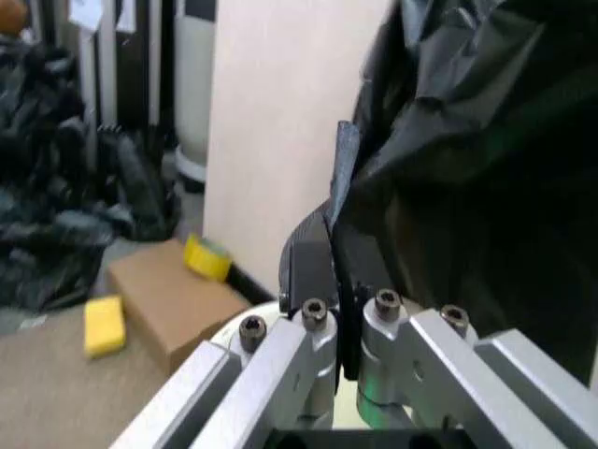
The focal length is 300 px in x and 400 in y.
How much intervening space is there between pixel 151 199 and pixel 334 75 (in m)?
0.648

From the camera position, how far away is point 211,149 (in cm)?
81.5

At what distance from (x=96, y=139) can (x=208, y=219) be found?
0.453 meters

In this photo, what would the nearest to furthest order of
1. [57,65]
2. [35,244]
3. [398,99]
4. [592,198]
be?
[592,198] → [398,99] → [35,244] → [57,65]

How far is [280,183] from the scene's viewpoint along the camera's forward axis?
684 millimetres

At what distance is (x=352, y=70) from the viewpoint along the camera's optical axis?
1.782ft

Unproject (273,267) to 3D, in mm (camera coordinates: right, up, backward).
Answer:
(-54, -77, -735)

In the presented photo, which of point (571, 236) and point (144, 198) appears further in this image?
point (144, 198)

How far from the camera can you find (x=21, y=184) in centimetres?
80.0

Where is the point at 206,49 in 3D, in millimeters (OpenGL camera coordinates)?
(-305, 449, -1025)

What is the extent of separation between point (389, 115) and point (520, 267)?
8.93 inches

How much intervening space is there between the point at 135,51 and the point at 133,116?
16.1cm

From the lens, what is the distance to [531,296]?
0.381 meters

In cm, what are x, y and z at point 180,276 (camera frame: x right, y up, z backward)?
(-27.3, -9.1, -71.8)

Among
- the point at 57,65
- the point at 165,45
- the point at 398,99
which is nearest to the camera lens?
the point at 398,99

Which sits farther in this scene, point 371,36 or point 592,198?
point 371,36

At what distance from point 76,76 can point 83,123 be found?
13.6 cm

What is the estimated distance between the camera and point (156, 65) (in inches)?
41.88

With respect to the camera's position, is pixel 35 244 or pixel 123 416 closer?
pixel 123 416

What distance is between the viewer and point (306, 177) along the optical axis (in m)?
0.637

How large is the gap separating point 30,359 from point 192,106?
0.764 m

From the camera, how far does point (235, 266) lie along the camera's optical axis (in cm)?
81.8

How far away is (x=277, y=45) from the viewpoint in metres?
0.638
